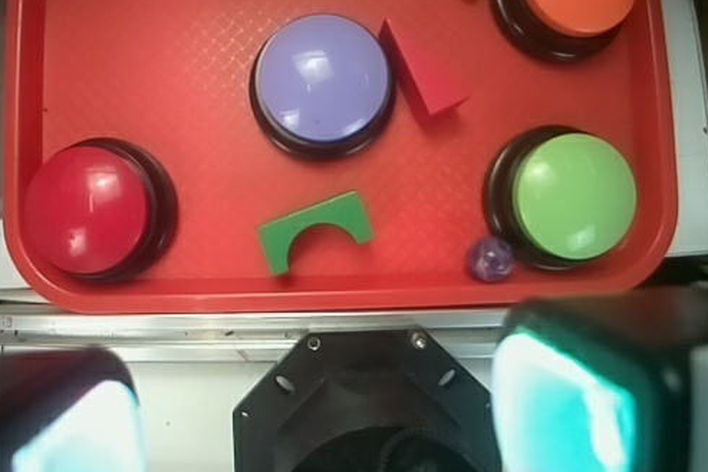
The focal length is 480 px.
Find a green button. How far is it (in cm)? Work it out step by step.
Location: (573, 188)
Endpoints: (574, 134), (574, 258)
Span in the image = 258 - 134 = 124 px
Actual span ≈ 7.0 cm
Distance from the camera = focal length × actual span / span in the image = 480 × 7.0 / 124 = 27.1 cm
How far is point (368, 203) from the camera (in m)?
0.29
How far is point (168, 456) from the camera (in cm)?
27.6
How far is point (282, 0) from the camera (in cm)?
29.4
